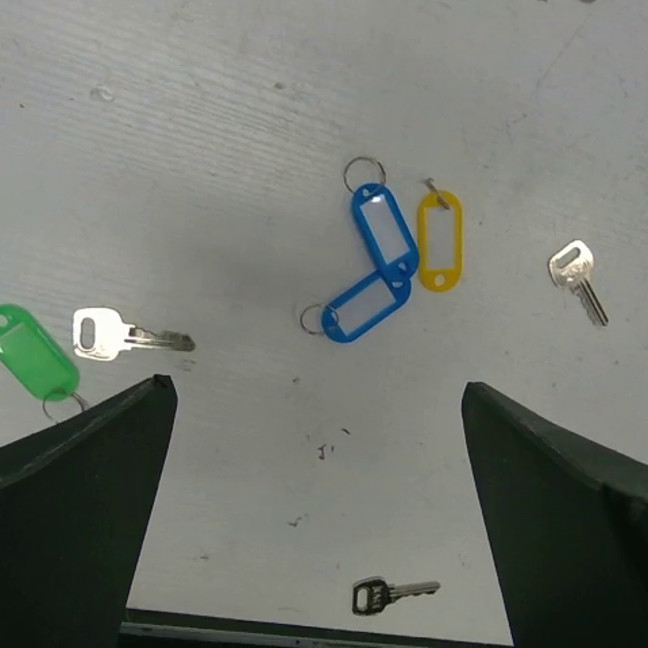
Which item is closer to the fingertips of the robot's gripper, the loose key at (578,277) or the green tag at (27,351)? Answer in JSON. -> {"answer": "green tag"}
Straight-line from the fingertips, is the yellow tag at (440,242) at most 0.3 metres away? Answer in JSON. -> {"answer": true}
